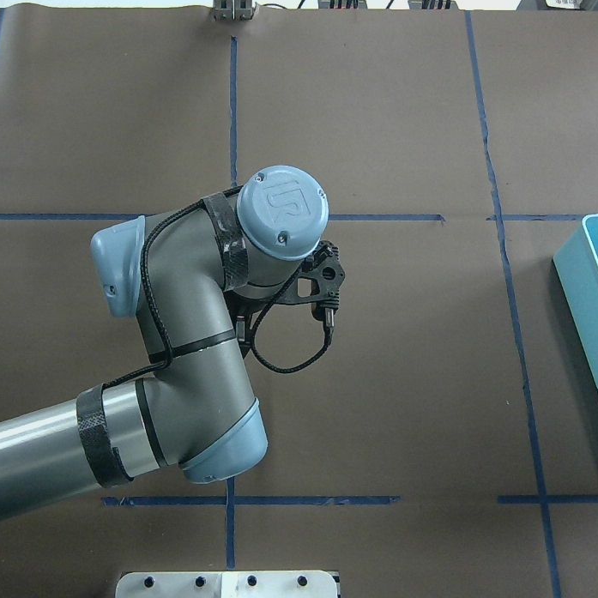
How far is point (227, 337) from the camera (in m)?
0.485
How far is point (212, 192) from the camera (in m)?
0.911
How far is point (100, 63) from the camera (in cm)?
99.4
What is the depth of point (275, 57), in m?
1.005
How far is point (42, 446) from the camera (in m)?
0.456
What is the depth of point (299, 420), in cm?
79.4
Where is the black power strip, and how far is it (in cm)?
(437, 0), 112.8 cm
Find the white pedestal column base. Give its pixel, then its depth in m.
(278, 583), 0.710 m
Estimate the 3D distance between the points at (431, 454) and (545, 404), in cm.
16.9
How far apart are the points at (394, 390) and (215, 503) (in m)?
0.278
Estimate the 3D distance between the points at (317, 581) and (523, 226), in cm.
58.1
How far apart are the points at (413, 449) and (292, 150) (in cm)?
47.5
